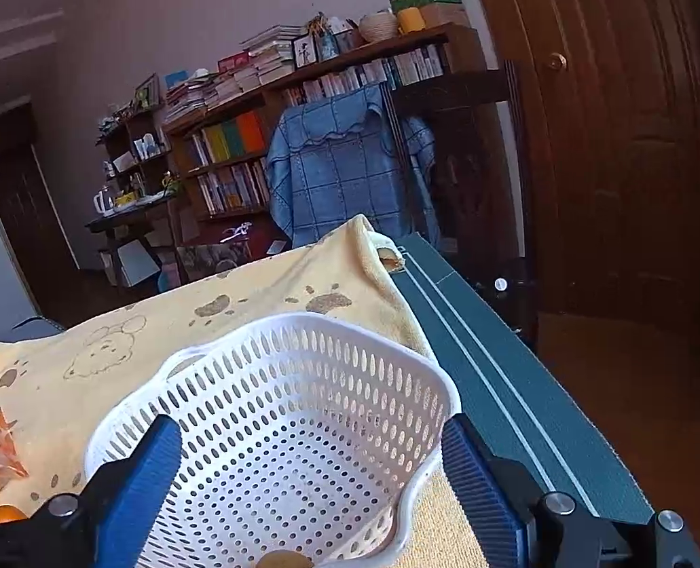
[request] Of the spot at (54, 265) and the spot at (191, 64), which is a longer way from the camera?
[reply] the spot at (54, 265)
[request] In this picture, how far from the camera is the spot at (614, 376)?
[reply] roughly 1.13 meters
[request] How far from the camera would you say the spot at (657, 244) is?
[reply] roughly 1.17 meters
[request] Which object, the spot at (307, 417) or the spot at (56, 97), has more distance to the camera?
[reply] the spot at (56, 97)
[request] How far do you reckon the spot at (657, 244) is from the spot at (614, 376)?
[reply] roughly 0.49 meters
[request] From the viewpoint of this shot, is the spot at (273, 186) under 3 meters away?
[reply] yep
